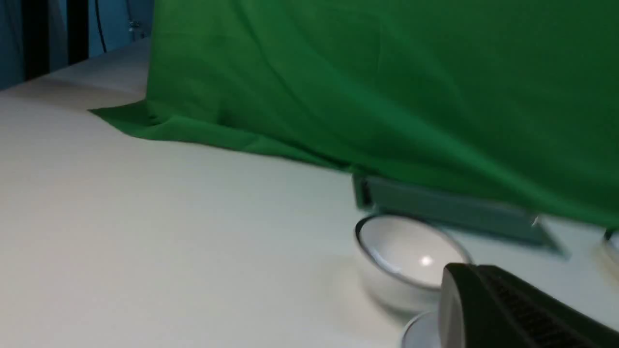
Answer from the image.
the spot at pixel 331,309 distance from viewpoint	16 inches
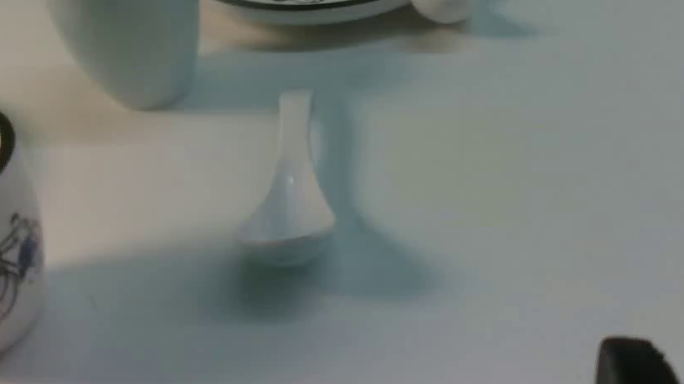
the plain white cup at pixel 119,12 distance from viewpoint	14 inches
